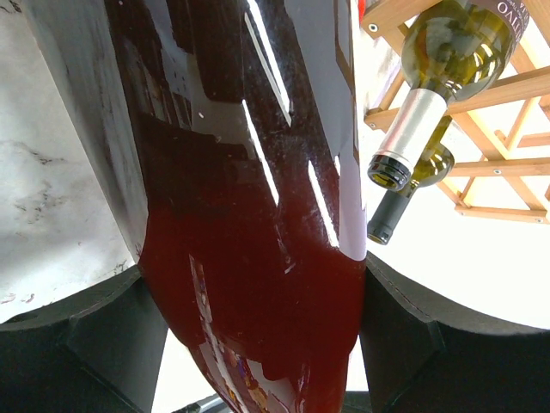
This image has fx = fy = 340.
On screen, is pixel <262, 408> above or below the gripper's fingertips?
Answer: Pixel <262, 408> appears below the gripper's fingertips in the photo.
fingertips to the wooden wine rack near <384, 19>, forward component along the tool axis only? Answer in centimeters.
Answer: The wooden wine rack near <384, 19> is 19.9 cm ahead.
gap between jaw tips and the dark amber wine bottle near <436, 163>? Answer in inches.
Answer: It measures 11.2 in.
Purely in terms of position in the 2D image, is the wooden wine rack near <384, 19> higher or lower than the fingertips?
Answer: The wooden wine rack near <384, 19> is higher in the 2D image.
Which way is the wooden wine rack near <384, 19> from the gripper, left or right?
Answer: Right.
